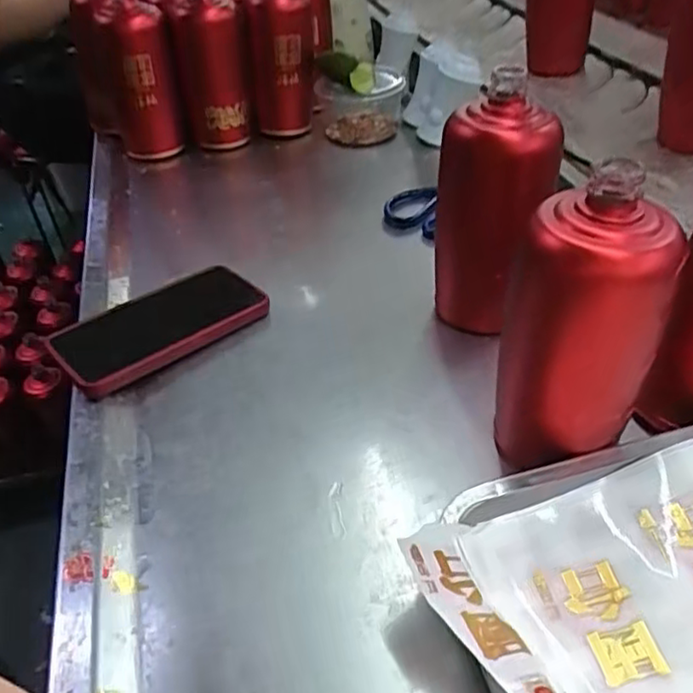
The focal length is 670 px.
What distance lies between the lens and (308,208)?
2.807 feet

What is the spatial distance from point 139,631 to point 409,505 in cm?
16.7

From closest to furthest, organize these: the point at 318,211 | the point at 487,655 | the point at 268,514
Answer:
1. the point at 487,655
2. the point at 268,514
3. the point at 318,211

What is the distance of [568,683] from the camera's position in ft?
1.017

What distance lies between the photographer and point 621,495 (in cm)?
38.1

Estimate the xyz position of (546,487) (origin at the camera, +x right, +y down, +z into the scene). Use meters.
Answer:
(0.116, 0.082, 0.386)

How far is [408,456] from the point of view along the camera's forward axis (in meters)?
0.440

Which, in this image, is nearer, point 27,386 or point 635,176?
point 635,176

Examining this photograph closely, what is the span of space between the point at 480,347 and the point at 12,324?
3.547ft

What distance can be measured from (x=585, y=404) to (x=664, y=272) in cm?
8.4

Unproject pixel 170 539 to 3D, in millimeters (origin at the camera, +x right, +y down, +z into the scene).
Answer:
(-105, 115, 396)

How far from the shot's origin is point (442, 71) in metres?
0.813

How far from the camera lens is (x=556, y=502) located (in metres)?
0.382

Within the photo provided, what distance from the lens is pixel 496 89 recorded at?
1.515ft

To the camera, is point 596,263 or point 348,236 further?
point 348,236

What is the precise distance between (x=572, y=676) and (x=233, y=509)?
8.18 inches

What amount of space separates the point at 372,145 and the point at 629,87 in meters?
0.336

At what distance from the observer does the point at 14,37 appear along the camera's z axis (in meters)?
1.328

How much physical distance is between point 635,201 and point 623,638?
218 millimetres

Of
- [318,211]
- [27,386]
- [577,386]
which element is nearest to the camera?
[577,386]

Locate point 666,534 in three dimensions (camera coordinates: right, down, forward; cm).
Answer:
(17.6, 10.3, 36.6)

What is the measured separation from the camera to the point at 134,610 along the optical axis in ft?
1.181

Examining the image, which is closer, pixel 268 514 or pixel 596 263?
pixel 596 263
